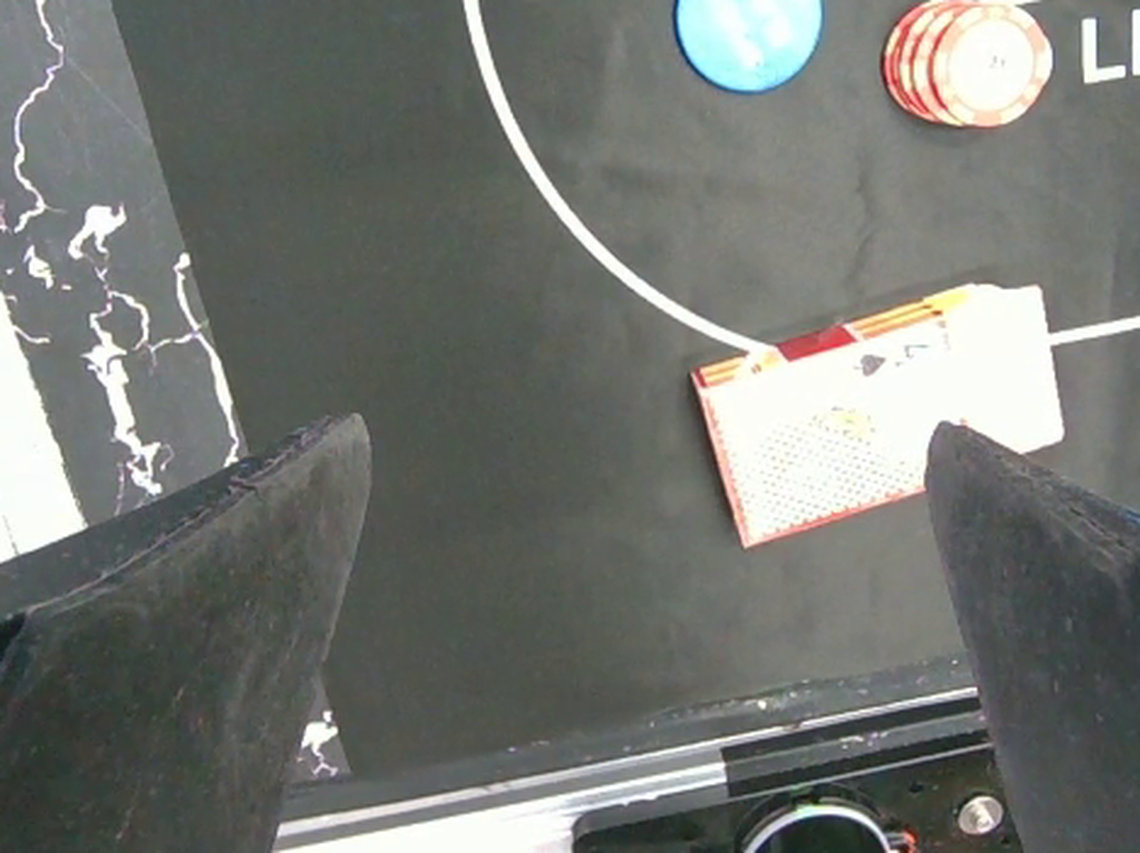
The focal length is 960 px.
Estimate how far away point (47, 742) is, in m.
0.072
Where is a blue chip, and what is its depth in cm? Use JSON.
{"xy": [749, 3], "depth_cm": 31.2}
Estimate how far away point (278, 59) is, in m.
0.304
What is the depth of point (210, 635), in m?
0.098
